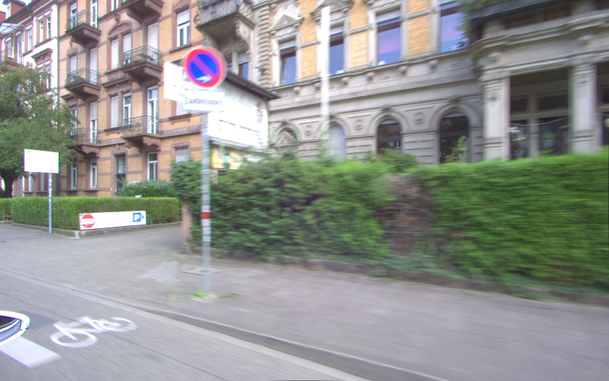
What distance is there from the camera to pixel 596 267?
4010 millimetres

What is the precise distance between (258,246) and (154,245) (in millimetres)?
4533

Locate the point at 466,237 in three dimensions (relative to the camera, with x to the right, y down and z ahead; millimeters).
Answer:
(2488, 616, 4787)

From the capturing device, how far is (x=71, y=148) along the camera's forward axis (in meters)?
20.6

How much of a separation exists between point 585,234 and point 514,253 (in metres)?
0.82

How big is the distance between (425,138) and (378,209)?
6.32m

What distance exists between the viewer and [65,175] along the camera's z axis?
901 inches

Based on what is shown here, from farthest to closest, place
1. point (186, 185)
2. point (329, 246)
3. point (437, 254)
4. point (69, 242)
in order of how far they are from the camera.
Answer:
1. point (69, 242)
2. point (186, 185)
3. point (329, 246)
4. point (437, 254)

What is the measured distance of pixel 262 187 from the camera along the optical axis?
21.0 feet

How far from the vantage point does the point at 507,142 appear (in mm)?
7954

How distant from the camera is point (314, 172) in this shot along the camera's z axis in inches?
242

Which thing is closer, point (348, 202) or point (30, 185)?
point (348, 202)

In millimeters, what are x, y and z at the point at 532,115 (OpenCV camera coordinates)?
(6709, -2286, 9199)

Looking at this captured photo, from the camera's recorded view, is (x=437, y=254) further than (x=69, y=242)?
No

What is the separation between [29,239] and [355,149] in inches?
470

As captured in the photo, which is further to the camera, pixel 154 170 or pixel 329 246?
pixel 154 170

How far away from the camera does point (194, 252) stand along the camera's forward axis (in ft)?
24.8

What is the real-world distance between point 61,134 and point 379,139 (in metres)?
18.0

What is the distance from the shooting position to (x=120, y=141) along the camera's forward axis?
63.0 feet

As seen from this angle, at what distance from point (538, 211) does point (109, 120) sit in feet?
75.2

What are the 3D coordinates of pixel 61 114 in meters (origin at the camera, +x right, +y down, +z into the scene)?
(-14.62, -4.71, 18.70)

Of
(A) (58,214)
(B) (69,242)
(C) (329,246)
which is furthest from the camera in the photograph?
(A) (58,214)

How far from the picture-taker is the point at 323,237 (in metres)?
5.92
